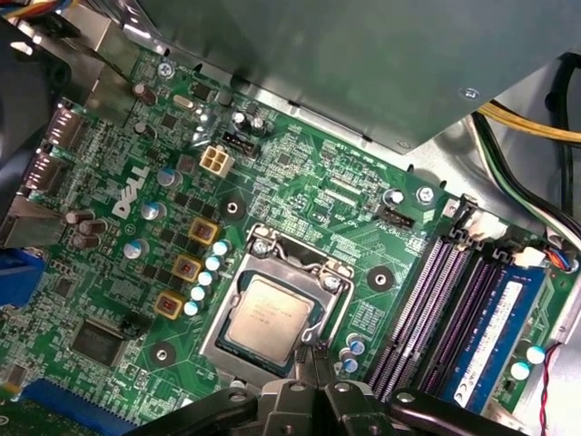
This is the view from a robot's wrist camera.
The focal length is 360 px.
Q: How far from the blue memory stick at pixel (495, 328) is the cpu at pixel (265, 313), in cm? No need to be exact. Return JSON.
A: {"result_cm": 9}
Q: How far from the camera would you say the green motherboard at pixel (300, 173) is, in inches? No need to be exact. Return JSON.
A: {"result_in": 6}
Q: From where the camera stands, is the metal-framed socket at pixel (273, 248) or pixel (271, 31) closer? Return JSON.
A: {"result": "pixel (271, 31)"}
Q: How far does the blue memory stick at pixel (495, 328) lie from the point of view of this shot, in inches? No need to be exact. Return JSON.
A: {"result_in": 6}
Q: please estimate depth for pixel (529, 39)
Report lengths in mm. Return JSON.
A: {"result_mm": 70}
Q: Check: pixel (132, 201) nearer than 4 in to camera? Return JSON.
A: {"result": false}
